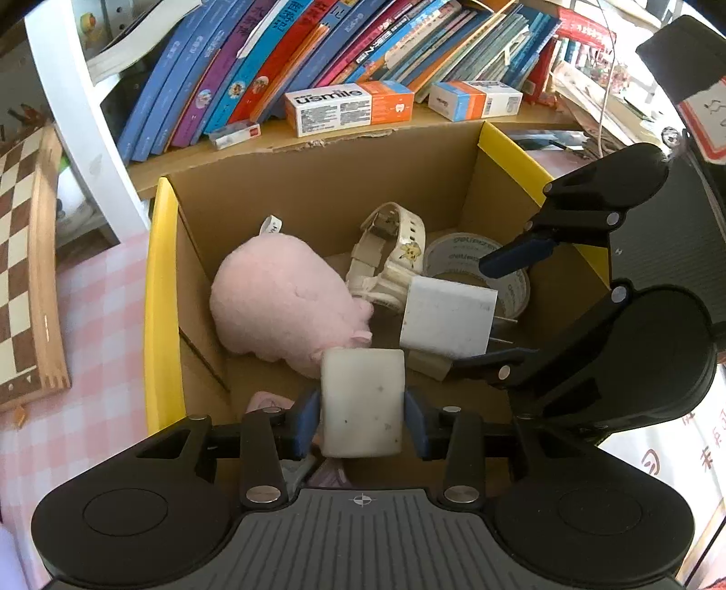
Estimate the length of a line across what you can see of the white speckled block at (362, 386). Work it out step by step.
Real size ≈ 4.6 cm
Opposite edges: (361, 456), (363, 348)
Size in pixels = √((363 - 361)² + (456 - 348)²) = 108 px
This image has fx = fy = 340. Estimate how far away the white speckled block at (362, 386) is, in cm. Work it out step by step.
Depth = focal length · real size / size in pixels = 340 · 4.6 / 108 = 14.5 cm
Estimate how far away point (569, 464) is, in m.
0.062
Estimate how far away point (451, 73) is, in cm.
37.3
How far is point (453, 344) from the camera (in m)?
0.179
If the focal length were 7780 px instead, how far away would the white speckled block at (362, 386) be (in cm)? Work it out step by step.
Depth = focal length · real size / size in pixels = 7780 · 4.6 / 108 = 331.4 cm
